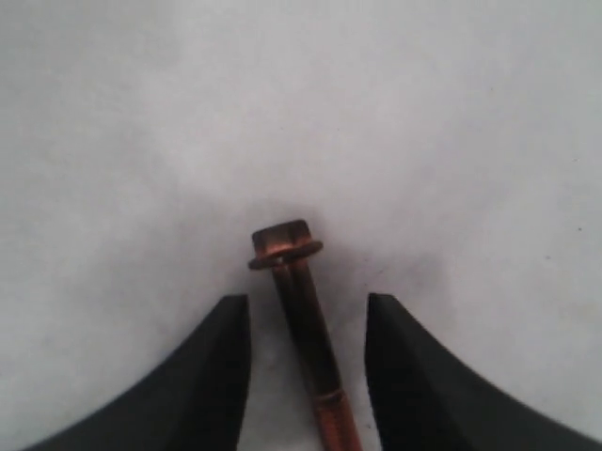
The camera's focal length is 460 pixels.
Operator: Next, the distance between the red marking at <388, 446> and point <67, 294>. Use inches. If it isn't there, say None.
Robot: None
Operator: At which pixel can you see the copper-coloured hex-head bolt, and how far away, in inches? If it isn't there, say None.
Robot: <303, 339>, 4.5 inches
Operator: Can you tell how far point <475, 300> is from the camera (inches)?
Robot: 5.5 inches
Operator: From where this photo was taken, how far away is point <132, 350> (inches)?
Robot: 4.5 inches
